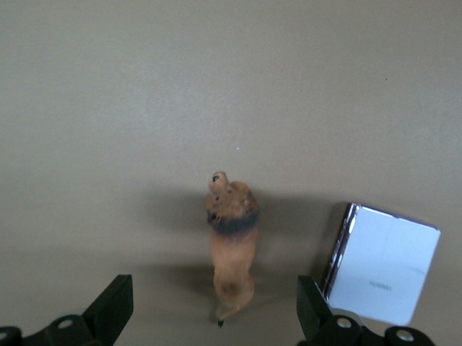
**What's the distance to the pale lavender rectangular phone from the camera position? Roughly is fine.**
~229 millimeters

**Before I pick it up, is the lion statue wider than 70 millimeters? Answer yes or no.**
No

